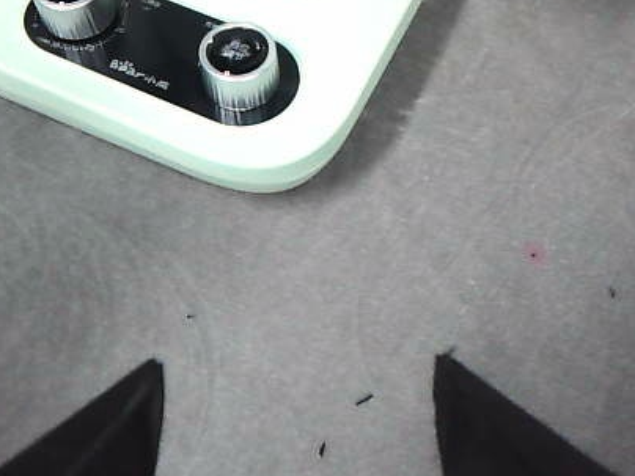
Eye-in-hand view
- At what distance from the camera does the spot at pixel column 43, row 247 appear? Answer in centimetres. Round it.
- 33 centimetres.
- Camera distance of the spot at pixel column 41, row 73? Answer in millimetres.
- 311 millimetres.
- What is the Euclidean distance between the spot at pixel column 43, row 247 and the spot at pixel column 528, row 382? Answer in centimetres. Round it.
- 23 centimetres.
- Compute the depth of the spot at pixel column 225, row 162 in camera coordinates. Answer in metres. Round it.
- 0.29 metres.
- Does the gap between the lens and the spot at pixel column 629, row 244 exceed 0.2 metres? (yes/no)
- Yes.
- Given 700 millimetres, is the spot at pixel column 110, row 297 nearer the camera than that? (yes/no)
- Yes.
